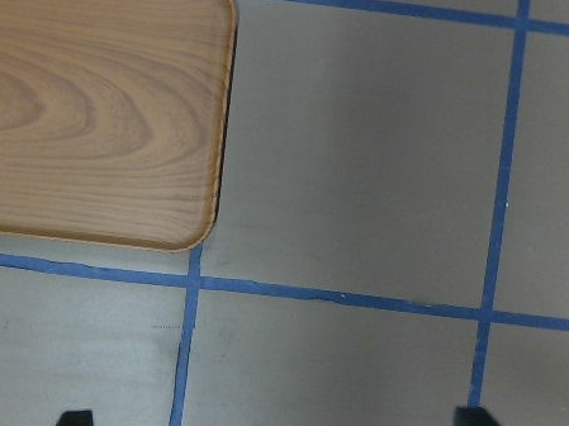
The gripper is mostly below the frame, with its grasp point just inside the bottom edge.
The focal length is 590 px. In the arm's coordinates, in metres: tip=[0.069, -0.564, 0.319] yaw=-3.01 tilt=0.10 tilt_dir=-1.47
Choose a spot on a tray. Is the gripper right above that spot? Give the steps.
Tray: at (27, 95)
Spot straight below the gripper: (238, 278)
Gap right in the image ~ -0.171 m
Gap up in the image ~ 0.150 m
Image right, in the arm's axes = (cos(yaw), sin(yaw)) = (cos(-3.01), sin(-3.01)) = (-0.991, -0.131)
Image up, in the arm's axes = (-sin(yaw), cos(yaw)) = (0.131, -0.991)
Move = gap right * image right + gap up * image up = -0.171 * (-0.991, -0.131) + 0.150 * (0.131, -0.991) = (0.189, -0.126) m
Target = tip + move = (0.069, -0.564) + (0.189, -0.126) = (0.258, -0.690) m
Length of the move = sqrt(0.189**2 + (-0.126)**2) = 0.227 m
Lined up (within 0.02 m)? 0.227 >= 0.02, so no
